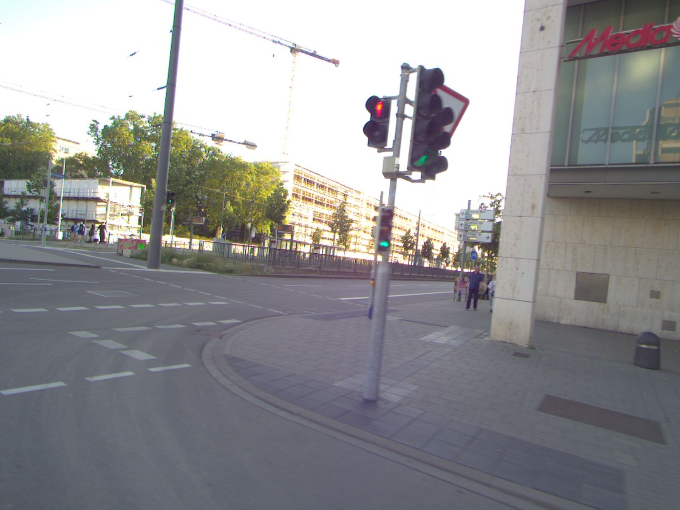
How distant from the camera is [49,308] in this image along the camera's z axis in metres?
7.83

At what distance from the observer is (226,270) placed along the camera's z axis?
2170 centimetres

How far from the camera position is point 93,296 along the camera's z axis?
978cm

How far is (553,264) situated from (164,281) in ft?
43.9

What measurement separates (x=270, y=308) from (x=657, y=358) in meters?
8.79

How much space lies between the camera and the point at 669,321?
1246 centimetres

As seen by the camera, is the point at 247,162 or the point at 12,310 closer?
the point at 12,310

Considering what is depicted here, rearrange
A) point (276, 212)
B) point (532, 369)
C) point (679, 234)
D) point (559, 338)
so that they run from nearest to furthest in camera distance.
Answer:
point (532, 369) < point (559, 338) < point (679, 234) < point (276, 212)

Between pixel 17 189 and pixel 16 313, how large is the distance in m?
80.2

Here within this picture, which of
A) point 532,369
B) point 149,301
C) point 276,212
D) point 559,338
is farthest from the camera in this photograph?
point 276,212

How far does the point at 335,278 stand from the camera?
2831cm

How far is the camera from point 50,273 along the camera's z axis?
42.0 ft

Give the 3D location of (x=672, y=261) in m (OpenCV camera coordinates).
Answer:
(10.23, 0.19, 12.54)

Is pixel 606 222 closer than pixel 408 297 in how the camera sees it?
Yes

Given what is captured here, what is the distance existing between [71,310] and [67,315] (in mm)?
358

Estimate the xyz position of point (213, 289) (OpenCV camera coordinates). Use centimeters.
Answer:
(-412, 109, 1384)

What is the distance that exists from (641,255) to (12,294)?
16.7 m

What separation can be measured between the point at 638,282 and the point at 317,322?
1045 centimetres

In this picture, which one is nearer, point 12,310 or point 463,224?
point 12,310

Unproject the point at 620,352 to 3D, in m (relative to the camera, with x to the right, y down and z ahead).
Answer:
(6.66, 2.22, 9.67)

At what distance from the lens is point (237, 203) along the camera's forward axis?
7402 centimetres

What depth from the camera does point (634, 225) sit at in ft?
42.9

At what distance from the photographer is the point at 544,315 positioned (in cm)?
1418
